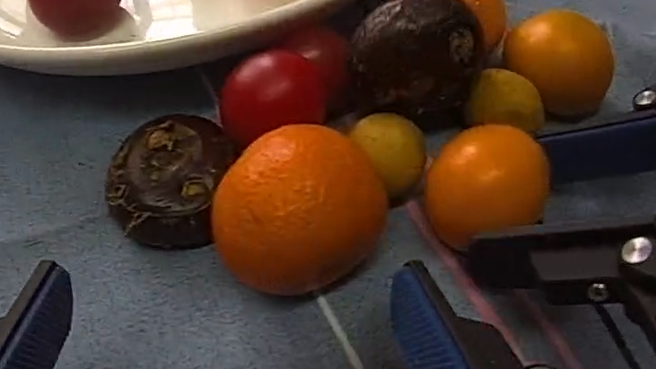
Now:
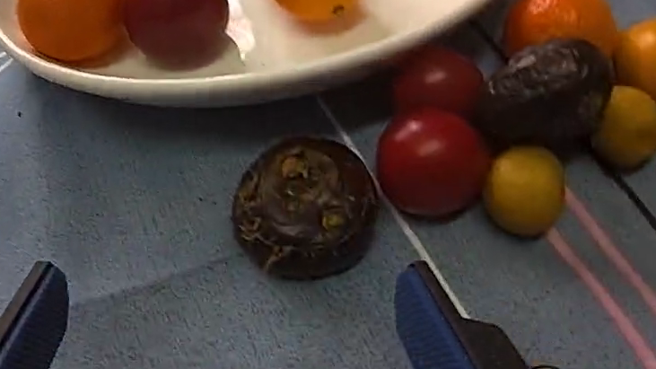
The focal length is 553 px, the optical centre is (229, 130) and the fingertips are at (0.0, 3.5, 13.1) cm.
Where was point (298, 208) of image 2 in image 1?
[160, 177]
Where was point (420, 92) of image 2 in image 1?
[289, 65]
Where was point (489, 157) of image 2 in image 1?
[346, 123]
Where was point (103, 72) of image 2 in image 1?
[5, 41]
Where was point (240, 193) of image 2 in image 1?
[111, 161]
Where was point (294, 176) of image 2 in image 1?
[159, 147]
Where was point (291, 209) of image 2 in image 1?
[154, 178]
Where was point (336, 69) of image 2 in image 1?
[219, 40]
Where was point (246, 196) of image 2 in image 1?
[115, 165]
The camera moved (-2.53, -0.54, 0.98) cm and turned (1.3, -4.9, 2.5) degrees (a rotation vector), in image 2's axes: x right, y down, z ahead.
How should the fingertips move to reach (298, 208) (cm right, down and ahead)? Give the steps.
In image 1: (160, 177)
Lens distortion: small
With the camera's turn undone = (160, 177) rotated by (-1.3, 4.9, -2.5) degrees = (210, 191)
Shift in x = 210 - 298 = -88 px
Pixels from centre = 210 - 229 = -19 px
Depth = (focal length × move right - pixels from centre × move ahead) / shift = (553 × (-2.53) - (-19) × 0.98) / (-88) = (-1399.09 - (-18.62)) / (-88) = -1380.47 / (-88) = 15.7 cm
Right of the camera = (x - centre x) × depth / focal length = (298 - 229) × 15.7 / 553 = 2.0 cm
Down from the camera = (y - centre y) × depth / focal length = (208 - 130) × 15.7 / 553 = 2.2 cm
From the fingertips = (right, down, depth) - fingertips = (2.0, 2.2, 15.7) - (0.0, 3.5, 13.1) = (2.0, -1.3, 2.6) cm
Between the fingers? no
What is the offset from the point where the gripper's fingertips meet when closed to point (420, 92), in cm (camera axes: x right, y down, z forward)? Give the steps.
In image 1: (289, 65)
Lens distortion: too large to triangulate
Depth ≈ 16.3 cm
Right of the camera ≈ 5.9 cm
Down from the camera ≈ -1.2 cm
From the fingertips = (right, down, depth) - fingertips = (5.9, -1.2, 16.3) - (0.0, 3.5, 13.1) = (5.9, -4.7, 3.2) cm
Between the fingers? no
